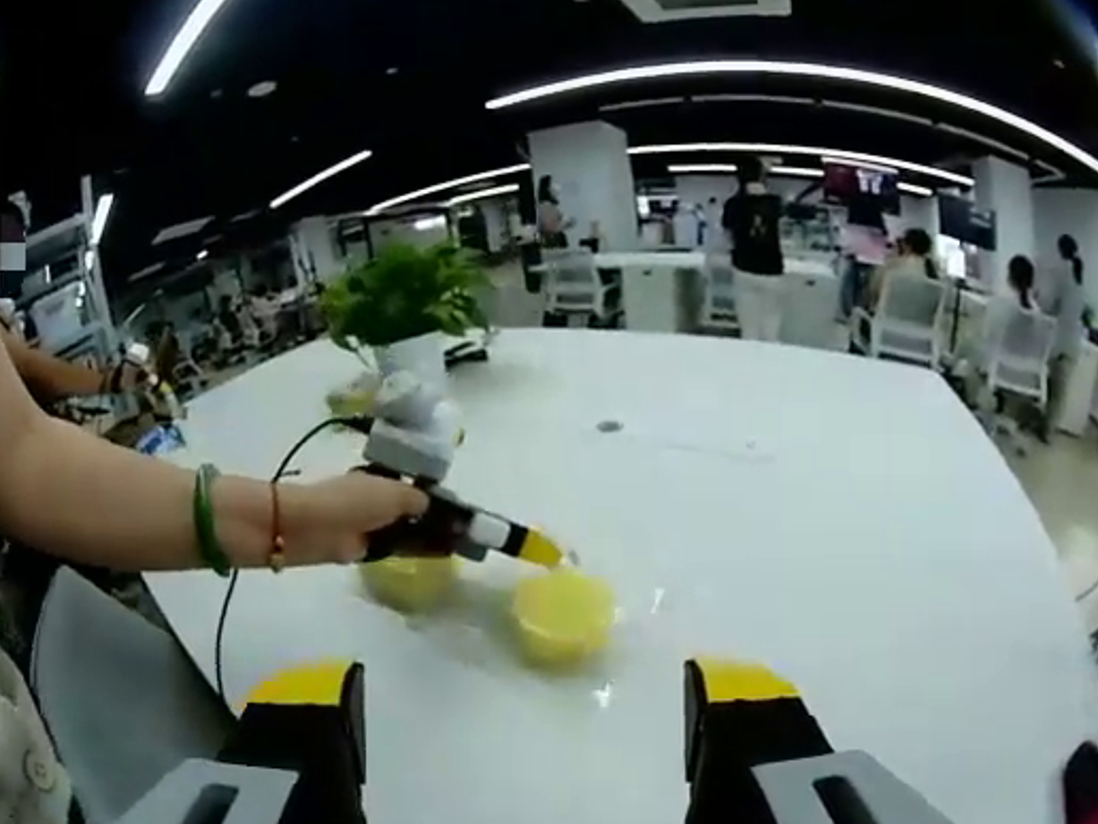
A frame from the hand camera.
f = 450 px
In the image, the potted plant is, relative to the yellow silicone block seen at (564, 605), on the left.
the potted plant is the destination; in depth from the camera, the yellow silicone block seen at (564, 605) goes farther
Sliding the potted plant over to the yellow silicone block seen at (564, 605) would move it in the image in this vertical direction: down.
